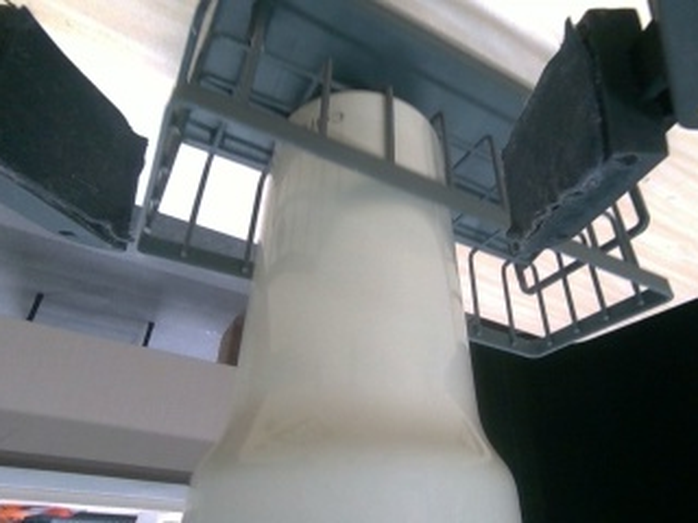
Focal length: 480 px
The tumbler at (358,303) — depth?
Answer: 14.1 cm
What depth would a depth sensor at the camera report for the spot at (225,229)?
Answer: 36.5 cm
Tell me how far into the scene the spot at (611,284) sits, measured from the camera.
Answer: 40.9 cm
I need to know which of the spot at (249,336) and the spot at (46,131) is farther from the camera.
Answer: The spot at (249,336)
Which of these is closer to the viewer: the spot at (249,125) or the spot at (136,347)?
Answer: The spot at (249,125)
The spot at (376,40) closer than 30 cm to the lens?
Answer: Yes
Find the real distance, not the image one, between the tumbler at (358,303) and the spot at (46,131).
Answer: 8.8 cm
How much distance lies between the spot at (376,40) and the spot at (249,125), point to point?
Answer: 9.9 cm
